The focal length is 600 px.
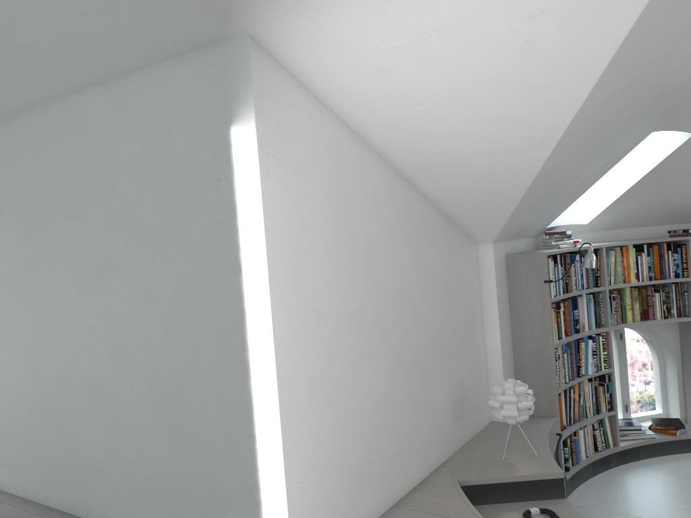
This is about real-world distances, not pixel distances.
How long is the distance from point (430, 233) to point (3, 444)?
11.1ft

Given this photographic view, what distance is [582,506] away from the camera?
4806 mm

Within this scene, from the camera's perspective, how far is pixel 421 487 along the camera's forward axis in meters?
3.81

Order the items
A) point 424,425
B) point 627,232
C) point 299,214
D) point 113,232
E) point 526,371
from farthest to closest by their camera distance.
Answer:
point 627,232
point 526,371
point 424,425
point 113,232
point 299,214

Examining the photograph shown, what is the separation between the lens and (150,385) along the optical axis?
3312 mm

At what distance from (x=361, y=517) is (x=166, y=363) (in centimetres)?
137

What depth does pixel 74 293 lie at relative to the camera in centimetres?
367

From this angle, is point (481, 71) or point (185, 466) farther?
point (185, 466)

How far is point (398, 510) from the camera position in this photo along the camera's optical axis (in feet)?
11.5

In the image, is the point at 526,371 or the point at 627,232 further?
the point at 627,232

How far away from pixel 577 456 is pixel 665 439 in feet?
3.61

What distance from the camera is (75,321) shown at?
369cm

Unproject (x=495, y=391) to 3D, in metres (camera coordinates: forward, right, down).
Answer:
(4.18, 1.05, 1.05)

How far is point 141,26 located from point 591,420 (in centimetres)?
482

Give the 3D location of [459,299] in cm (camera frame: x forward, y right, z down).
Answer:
(458, 88, 45)

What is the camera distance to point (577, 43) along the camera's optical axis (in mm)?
2512

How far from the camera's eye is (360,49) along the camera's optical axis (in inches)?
109

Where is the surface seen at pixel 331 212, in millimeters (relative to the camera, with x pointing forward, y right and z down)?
(3245, -75, -157)

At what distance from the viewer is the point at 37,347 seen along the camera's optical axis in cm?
395

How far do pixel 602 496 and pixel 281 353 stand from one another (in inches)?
141

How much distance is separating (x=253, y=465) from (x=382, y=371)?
1.00 meters

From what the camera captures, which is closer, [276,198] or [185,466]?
[276,198]

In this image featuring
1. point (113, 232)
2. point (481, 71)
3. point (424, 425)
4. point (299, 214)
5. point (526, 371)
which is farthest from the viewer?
point (526, 371)
